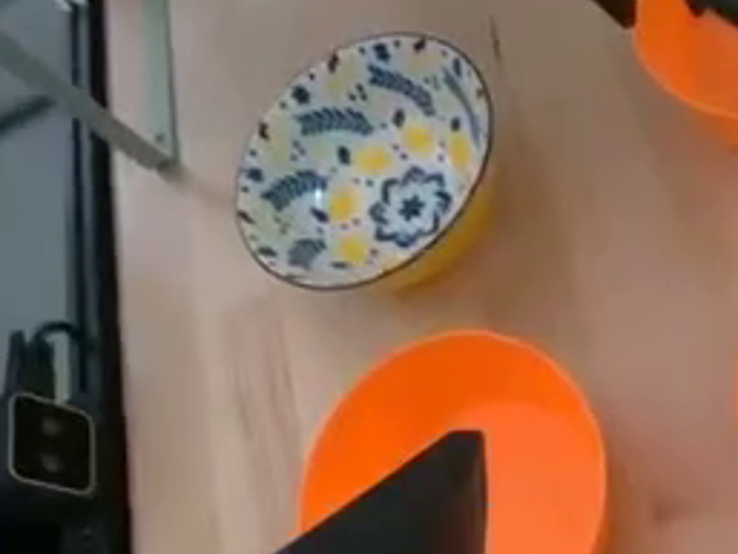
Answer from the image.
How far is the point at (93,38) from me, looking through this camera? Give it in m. Looks like 0.654 m.
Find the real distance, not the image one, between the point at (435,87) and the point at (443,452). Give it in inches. Around 13.9 in, point to point.
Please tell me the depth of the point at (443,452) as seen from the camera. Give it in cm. Estimated at 9.6 cm.
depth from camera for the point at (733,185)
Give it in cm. Maybe 37.4 cm.
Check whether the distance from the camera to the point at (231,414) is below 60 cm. Yes
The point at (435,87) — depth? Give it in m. 0.433 m from the camera.
